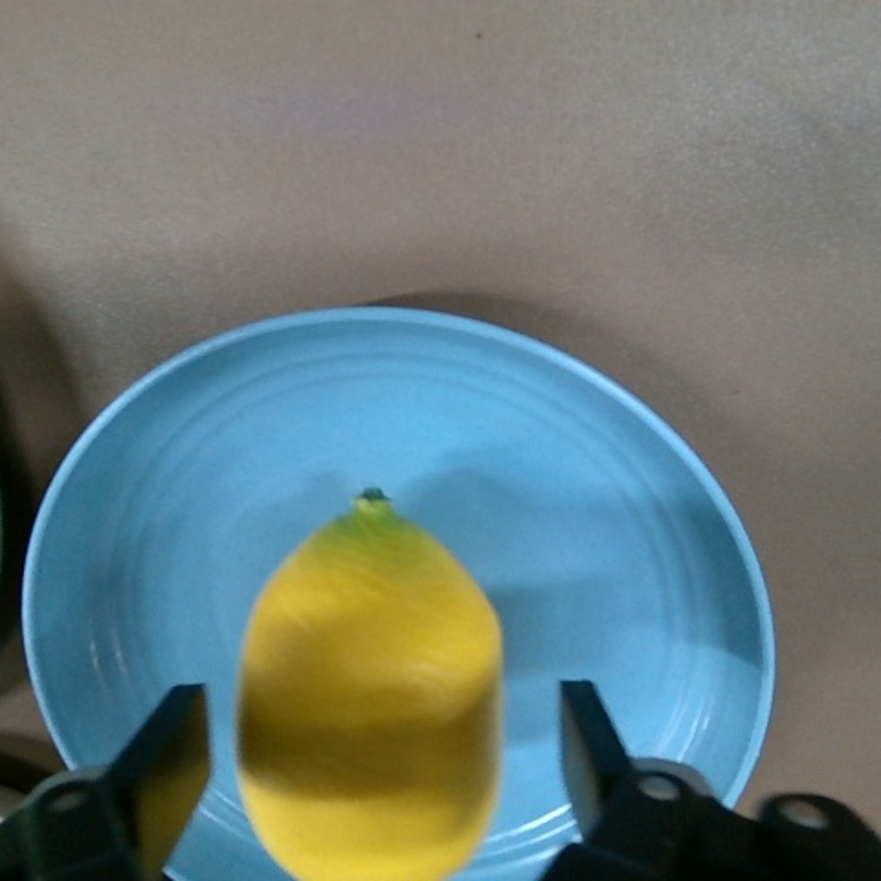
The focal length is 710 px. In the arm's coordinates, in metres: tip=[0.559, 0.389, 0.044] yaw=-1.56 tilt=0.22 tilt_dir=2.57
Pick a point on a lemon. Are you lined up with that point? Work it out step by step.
Lemon: pixel (368, 714)
Where the gripper would land: (385, 702)
Offset right in the image ~ 0.000 m
Offset up in the image ~ 0.011 m
Image right, in the arm's axes = (cos(yaw), sin(yaw)) = (cos(-1.56), sin(-1.56)) = (0.011, -1.000)
Image up, in the arm's axes = (-sin(yaw), cos(yaw)) = (1.000, 0.011)
Move = offset right * image right + offset up * image up = 0.000 * (0.011, -1.000) + 0.011 * (1.000, 0.011) = (0.011, 0.000) m
New position = tip + move = (0.559, 0.389) + (0.011, 0.000) = (0.570, 0.389) m
Distance to move = sqrt(0.011**2 + 0.000**2) = 0.011 m
Lined up (within 0.02 m)? 0.011 < 0.02, so yes
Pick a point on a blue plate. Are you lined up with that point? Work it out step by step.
Blue plate: pixel (608, 551)
Where the gripper would land: (385, 702)
Offset right in the image ~ 0.052 m
Offset up in the image ~ 0.027 m
Image right, in the arm's axes = (cos(yaw), sin(yaw)) = (cos(-1.56), sin(-1.56)) = (0.011, -1.000)
Image up, in the arm's axes = (-sin(yaw), cos(yaw)) = (1.000, 0.011)
Move = offset right * image right + offset up * image up = 0.052 * (0.011, -1.000) + 0.027 * (1.000, 0.011) = (0.028, -0.052) m
New position = tip + move = (0.559, 0.389) + (0.028, -0.052) = (0.587, 0.337) m
Distance to move = sqrt(0.028**2 + (-0.052)**2) = 0.059 m
Lined up (within 0.02 m)? 0.059 >= 0.02, so no
